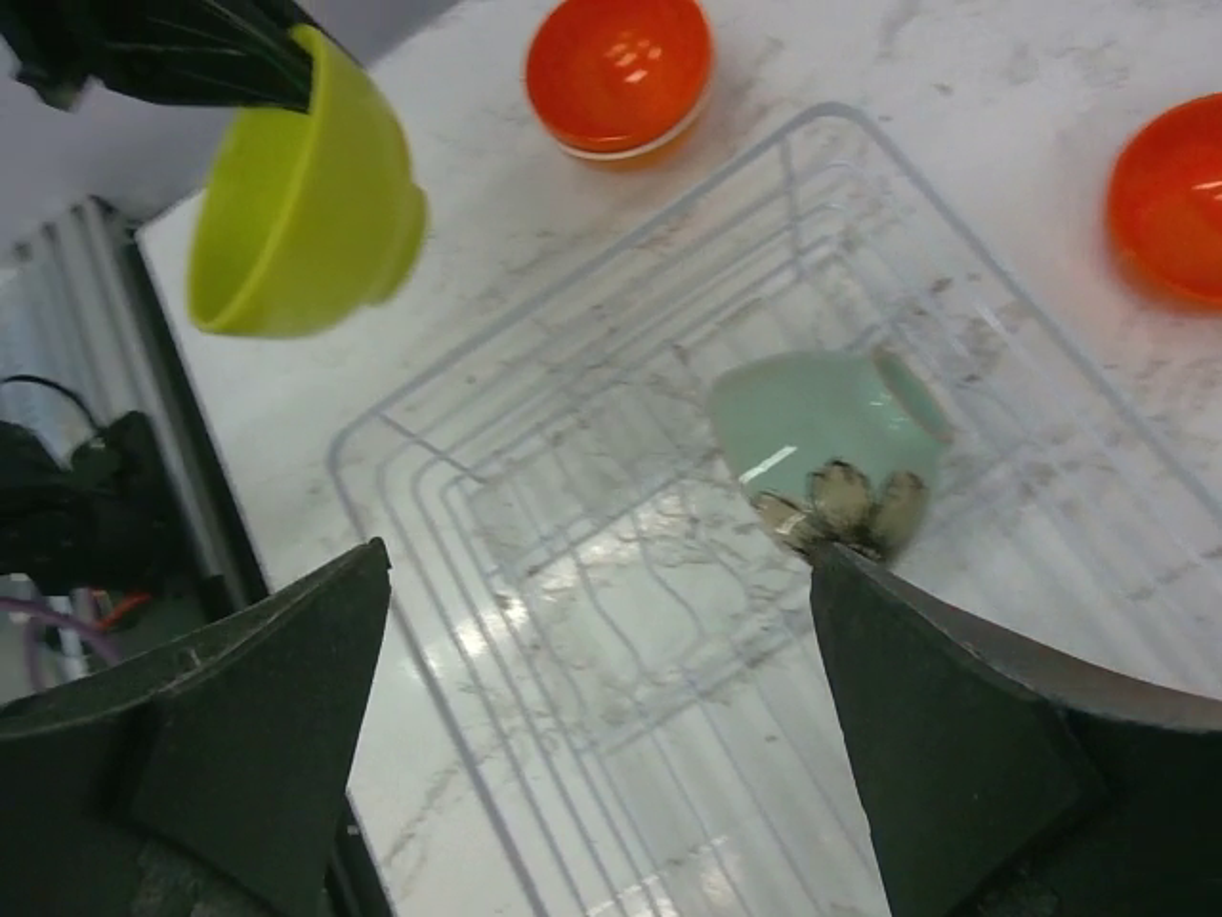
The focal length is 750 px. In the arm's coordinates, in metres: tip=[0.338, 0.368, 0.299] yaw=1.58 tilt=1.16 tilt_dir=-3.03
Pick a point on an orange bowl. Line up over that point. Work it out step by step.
Orange bowl: at (617, 67)
Spot straight below the gripper: (724, 634)
Gap right in the image ~ -0.044 m
Gap up in the image ~ 0.343 m
Image right, in the arm's axes = (cos(yaw), sin(yaw)) = (cos(1.58), sin(1.58)) = (-0.009, 1.000)
Image up, in the arm's axes = (-sin(yaw), cos(yaw)) = (-1.000, -0.009)
Move = gap right * image right + gap up * image up = -0.044 * (-0.009, 1.000) + 0.343 * (-1.000, -0.009) = (-0.343, -0.047) m
Target = tip + move = (0.338, 0.368) + (-0.343, -0.047) = (-0.005, 0.321) m
Distance to move = sqrt((-0.343)**2 + (-0.047)**2) = 0.346 m
Lined up already (within 0.02 m)? 0.346 >= 0.02, so no
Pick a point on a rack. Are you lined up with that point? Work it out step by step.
Rack: at (604, 619)
Spot straight below the gripper: (724, 634)
Gap right in the image ~ -0.069 m
Gap up in the image ~ 0.011 m
Image right, in the arm's axes = (cos(yaw), sin(yaw)) = (cos(1.58), sin(1.58)) = (-0.009, 1.000)
Image up, in the arm's axes = (-sin(yaw), cos(yaw)) = (-1.000, -0.009)
Move = gap right * image right + gap up * image up = -0.069 * (-0.009, 1.000) + 0.011 * (-1.000, -0.009) = (-0.010, -0.069) m
Target = tip + move = (0.338, 0.368) + (-0.010, -0.069) = (0.328, 0.299) m
Distance to move = sqrt((-0.010)**2 + (-0.069)**2) = 0.070 m
Lined up (within 0.02 m)? 0.070 >= 0.02, so no
